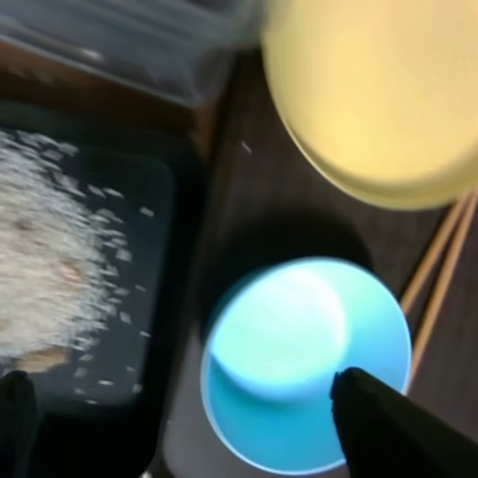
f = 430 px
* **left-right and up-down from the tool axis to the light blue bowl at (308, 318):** right: 3.2 in and down: 3.7 in
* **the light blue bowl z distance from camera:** 10.8 in
